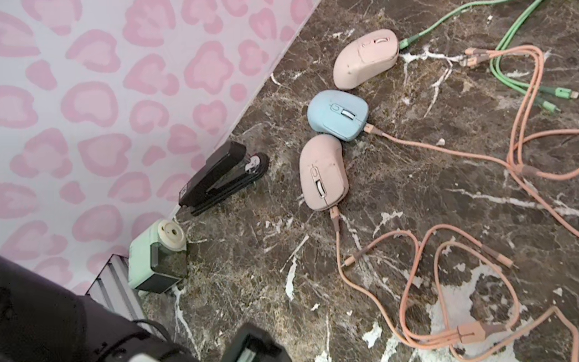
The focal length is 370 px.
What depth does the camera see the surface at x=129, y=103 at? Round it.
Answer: Roughly 0.67 m.
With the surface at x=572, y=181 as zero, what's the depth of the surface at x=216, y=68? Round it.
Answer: Roughly 0.41 m.
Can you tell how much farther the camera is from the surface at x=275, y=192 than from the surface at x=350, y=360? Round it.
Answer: Roughly 0.17 m.
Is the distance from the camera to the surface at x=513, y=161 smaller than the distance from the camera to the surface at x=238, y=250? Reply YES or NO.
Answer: YES.
